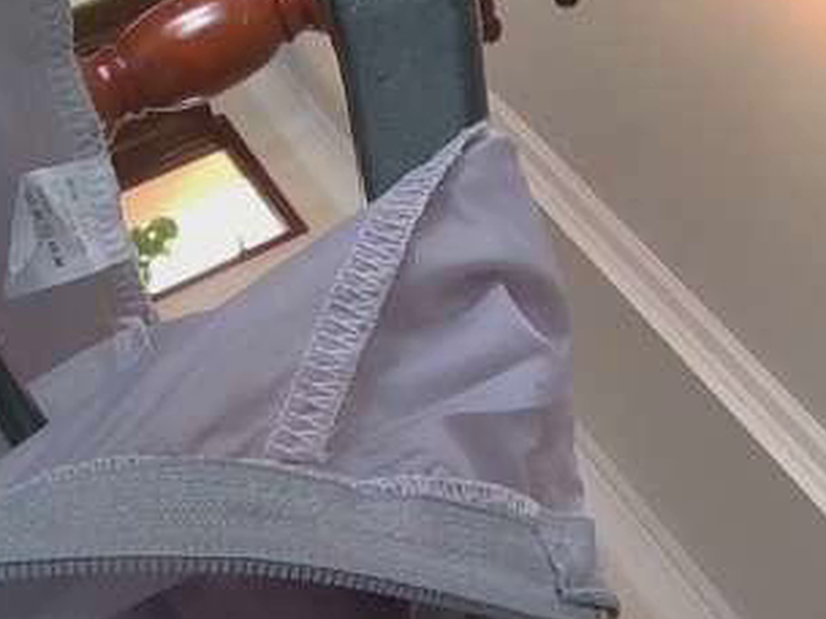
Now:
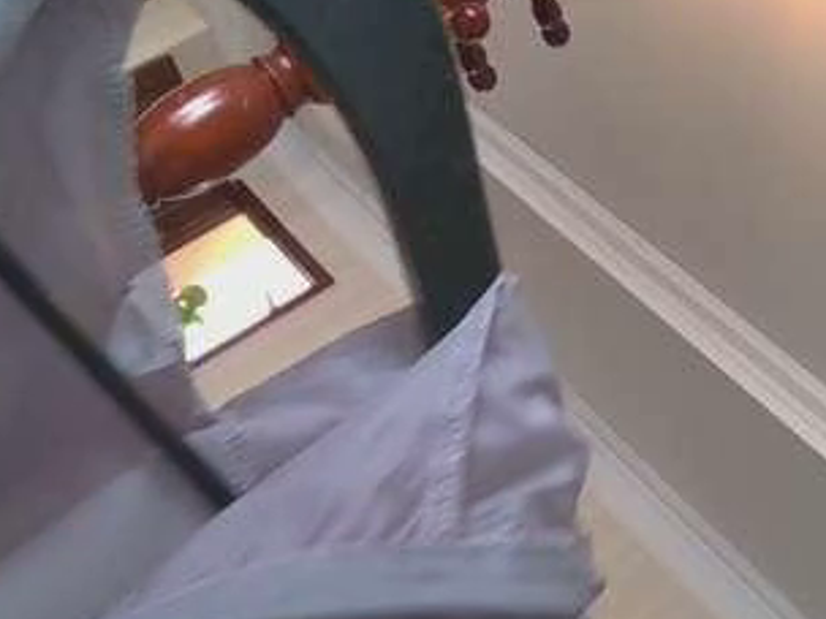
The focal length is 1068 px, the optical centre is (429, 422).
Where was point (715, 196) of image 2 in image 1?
[701, 186]
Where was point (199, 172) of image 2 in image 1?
[189, 86]
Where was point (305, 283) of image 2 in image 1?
[278, 228]
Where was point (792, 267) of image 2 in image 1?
[767, 266]
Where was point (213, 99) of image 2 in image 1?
[209, 12]
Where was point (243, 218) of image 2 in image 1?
[223, 155]
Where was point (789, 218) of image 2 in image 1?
[770, 217]
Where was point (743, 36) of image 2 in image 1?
[748, 28]
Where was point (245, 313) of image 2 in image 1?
[215, 252]
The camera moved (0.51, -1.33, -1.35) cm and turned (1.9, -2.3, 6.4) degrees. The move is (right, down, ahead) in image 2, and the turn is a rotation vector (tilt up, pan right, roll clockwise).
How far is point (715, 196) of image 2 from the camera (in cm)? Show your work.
Match in image 1: (701, 186)
Lens distortion: small
Corrected for the turn = (701, 186) rotated by (-1.9, 2.3, -6.4) degrees = (719, 189)
Disparity in y = 189 - 196 = -7 px, too small to triangulate
Estimated depth ≈ 291.9 cm
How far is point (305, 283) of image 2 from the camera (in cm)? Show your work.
Match in image 1: (278, 228)
Lens distortion: small
Corrected for the turn = (278, 228) rotated by (-1.9, 2.3, -6.4) degrees = (304, 281)
Disparity in y = 281 - 283 = -2 px, too small to triangulate
Estimated depth ≈ 505.1 cm
